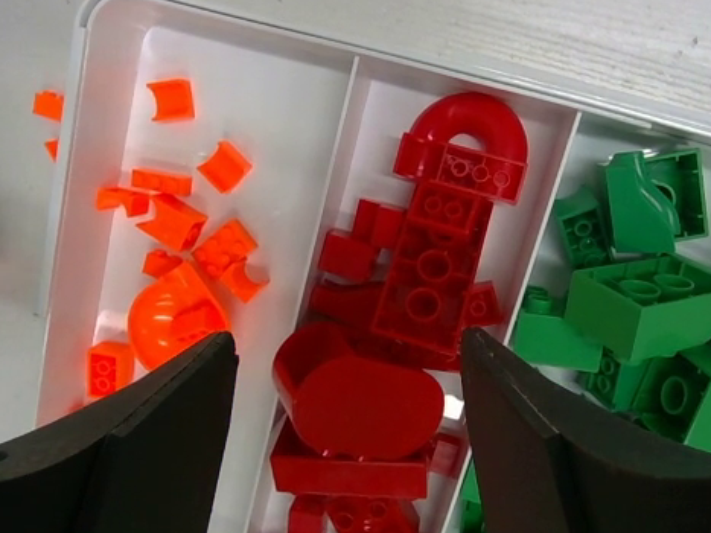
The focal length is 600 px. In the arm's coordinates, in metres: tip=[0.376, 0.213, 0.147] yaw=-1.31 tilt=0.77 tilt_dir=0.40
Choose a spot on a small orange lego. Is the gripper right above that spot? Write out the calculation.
Small orange lego: pixel (110, 358)
Spot straight below the gripper: (383, 292)
Gap right in the image ≈ -0.128 m
Gap up in the image ≈ -0.035 m
Image right, in the arm's axes = (cos(yaw), sin(yaw)) = (cos(-1.31), sin(-1.31)) = (0.258, -0.966)
Image up, in the arm's axes = (-sin(yaw), cos(yaw)) = (0.966, 0.258)
Move = gap right × image right + gap up × image up = -0.128 × (0.258, -0.966) + (-0.035) × (0.966, 0.258) = (-0.067, 0.115) m
Target = tip + move = (0.376, 0.213) + (-0.067, 0.115) = (0.309, 0.328) m
Distance to move = √((-0.067)² + 0.115²) = 0.133 m
Lined up (within 0.02 m)? 0.133 ≥ 0.02, so no
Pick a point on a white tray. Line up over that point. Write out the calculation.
White tray: pixel (320, 108)
Spot straight below the gripper: (383, 292)
Gap right in the image ≈ -0.029 m
Gap up in the image ≈ 0.072 m
Image right, in the arm's axes = (cos(yaw), sin(yaw)) = (cos(-1.31), sin(-1.31)) = (0.258, -0.966)
Image up, in the arm's axes = (-sin(yaw), cos(yaw)) = (0.966, 0.258)
Move = gap right × image right + gap up × image up = -0.029 × (0.258, -0.966) + 0.072 × (0.966, 0.258) = (0.062, 0.047) m
Target = tip + move = (0.376, 0.213) + (0.062, 0.047) = (0.438, 0.260) m
Distance to move = √(0.062² + 0.047²) = 0.078 m
Already lined up (within 0.02 m)? 0.078 ≥ 0.02, so no
